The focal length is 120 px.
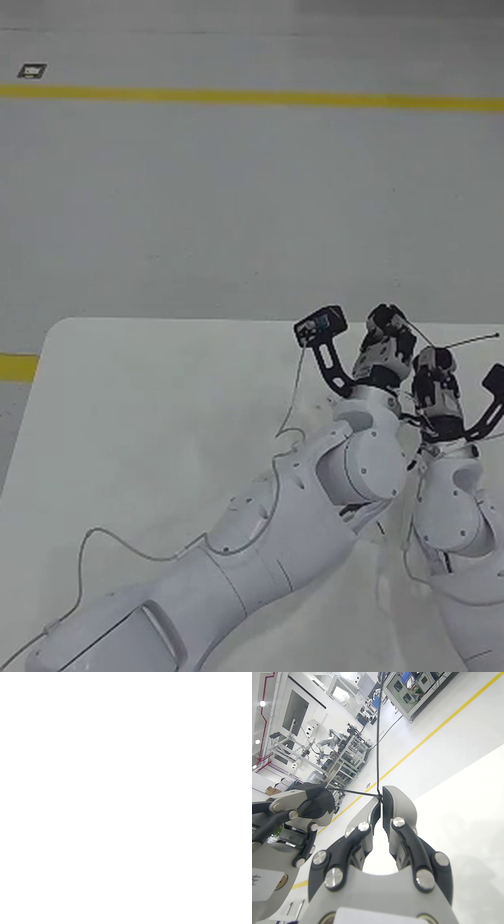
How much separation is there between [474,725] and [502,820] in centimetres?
150.7

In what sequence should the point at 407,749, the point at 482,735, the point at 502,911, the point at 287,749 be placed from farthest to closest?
1. the point at 287,749
2. the point at 407,749
3. the point at 482,735
4. the point at 502,911

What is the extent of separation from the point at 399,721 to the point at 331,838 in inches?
146.94

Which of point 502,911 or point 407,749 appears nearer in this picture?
point 502,911

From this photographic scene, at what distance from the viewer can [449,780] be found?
0.963ft

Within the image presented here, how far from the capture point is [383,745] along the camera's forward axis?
3.531m

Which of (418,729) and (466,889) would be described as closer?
(466,889)

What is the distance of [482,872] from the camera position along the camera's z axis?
0.578 feet

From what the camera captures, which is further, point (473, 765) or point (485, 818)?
point (473, 765)

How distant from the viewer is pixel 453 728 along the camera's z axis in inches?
56.45

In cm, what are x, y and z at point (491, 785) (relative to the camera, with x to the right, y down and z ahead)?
(21.3, -2.4, 21.9)

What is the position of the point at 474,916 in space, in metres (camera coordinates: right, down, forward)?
(0.129, 0.158, 0.161)

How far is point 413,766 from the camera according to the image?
67.52 inches

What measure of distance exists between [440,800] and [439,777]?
42.41 inches

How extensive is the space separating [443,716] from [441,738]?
19.57 inches

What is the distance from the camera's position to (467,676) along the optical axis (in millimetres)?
1750

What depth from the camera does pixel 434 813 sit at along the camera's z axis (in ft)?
0.933

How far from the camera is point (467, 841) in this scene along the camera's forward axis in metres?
0.208

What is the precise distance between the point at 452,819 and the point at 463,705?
2026 mm

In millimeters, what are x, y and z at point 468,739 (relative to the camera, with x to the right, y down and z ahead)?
(921, -598, 1167)

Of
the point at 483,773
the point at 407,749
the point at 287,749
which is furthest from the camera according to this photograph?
the point at 287,749

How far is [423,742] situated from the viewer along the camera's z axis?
1.830 m

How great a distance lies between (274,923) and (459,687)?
575.8 cm
